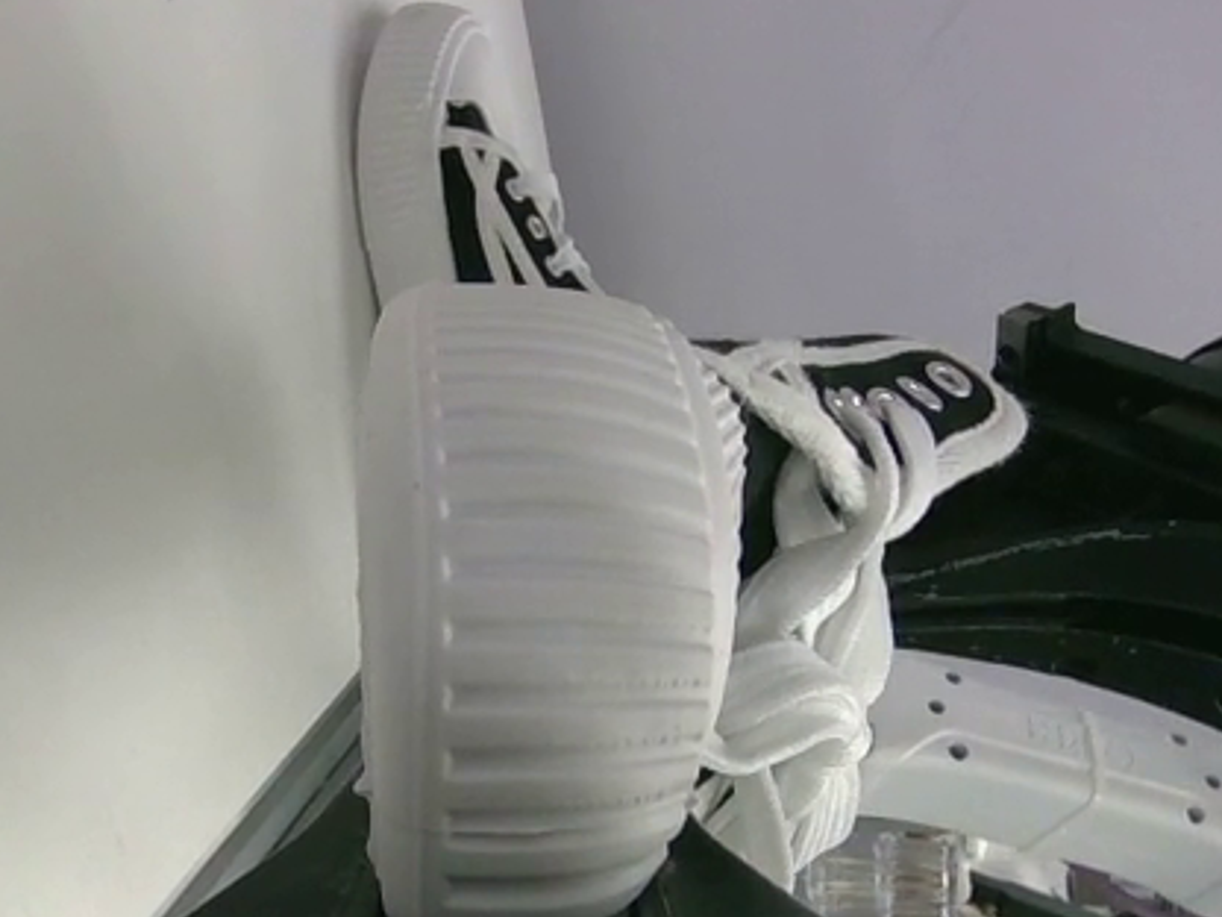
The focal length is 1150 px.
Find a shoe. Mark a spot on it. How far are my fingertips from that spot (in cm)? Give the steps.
Where the fingertips would meet: at (510, 767), depth ~ 14.9 cm
Shoe: at (550, 442), depth ~ 8.7 cm
Forward = object depth - fingertip depth = 8.7 - 14.9 = -6.2 cm
Right of the fingertips ~ 0.3 cm
Down from the fingertips ~ -3.3 cm
Total distance = sqrt(forward**2 + right**2 + down**2) = sqrt((-6.2)**2 + 0.3**2 + (-3.3)**2) = 7.0 cm
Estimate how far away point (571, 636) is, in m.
0.085
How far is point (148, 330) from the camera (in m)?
0.307
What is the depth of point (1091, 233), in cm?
62.9
